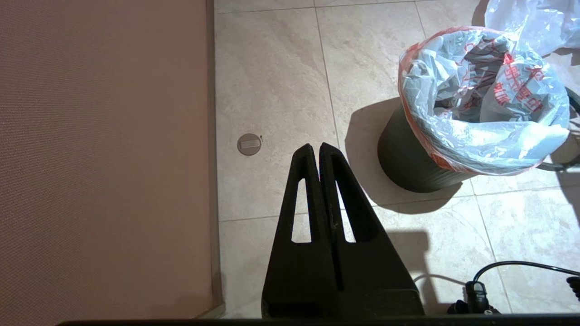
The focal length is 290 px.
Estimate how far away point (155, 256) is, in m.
0.364
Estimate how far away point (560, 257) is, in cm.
64.5
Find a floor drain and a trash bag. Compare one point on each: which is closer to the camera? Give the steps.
Floor drain: at (248, 141), depth ≈ 73.1 cm
Trash bag: at (482, 91), depth ≈ 53.6 cm
Depths: 53.6 < 73.1
Answer: trash bag
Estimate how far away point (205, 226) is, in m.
0.553
